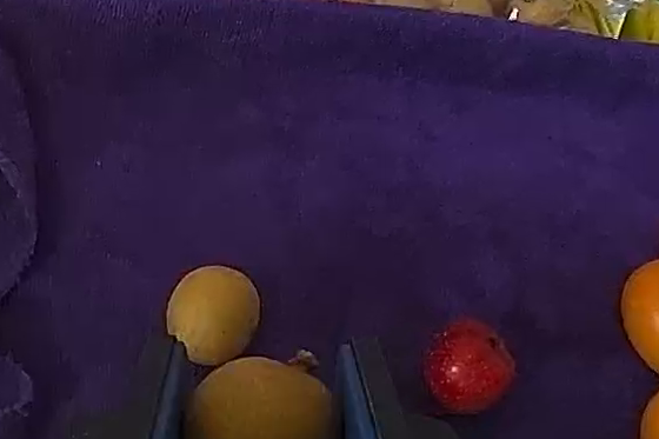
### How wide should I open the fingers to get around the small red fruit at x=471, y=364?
approximately 2.4 cm

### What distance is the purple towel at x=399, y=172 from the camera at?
approximately 24.7 cm

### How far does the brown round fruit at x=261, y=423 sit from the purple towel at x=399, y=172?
approximately 15.5 cm

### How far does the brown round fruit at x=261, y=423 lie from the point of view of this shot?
approximately 10.4 cm

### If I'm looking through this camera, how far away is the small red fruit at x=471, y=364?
approximately 18.2 cm

